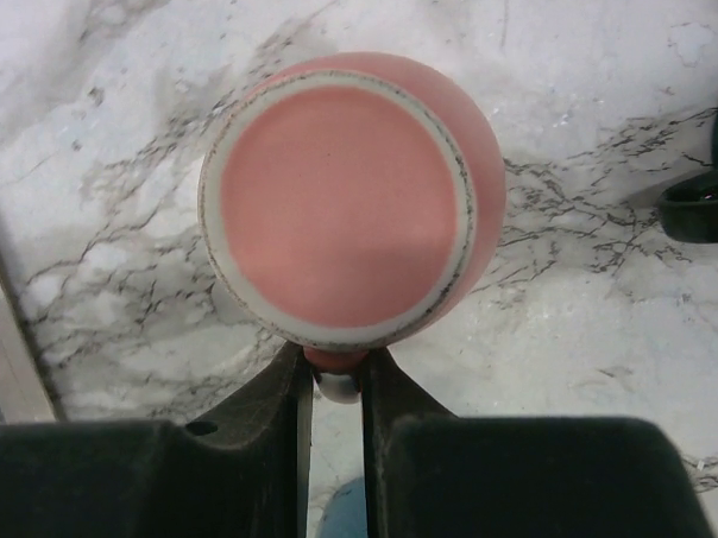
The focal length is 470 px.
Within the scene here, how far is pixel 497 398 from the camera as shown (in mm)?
214

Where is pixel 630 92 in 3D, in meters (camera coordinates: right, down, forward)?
(0.105, -0.069, 0.179)

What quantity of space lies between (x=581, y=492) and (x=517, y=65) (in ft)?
0.610

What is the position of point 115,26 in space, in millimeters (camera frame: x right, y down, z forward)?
(-105, -104, 201)

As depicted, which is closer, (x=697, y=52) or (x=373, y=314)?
(x=373, y=314)

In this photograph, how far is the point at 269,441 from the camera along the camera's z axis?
0.219 feet

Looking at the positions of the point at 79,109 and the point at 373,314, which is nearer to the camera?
the point at 373,314

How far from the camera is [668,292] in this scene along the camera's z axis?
0.193 m

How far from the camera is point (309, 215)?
94 mm

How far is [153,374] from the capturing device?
0.237 metres

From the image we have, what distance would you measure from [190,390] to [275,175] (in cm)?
17.8

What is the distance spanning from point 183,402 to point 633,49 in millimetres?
254

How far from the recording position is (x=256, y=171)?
3.67 inches

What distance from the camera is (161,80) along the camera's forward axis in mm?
203

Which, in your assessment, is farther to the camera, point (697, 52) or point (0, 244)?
point (0, 244)

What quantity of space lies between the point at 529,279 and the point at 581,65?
8.7 centimetres

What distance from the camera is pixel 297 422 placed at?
0.086m
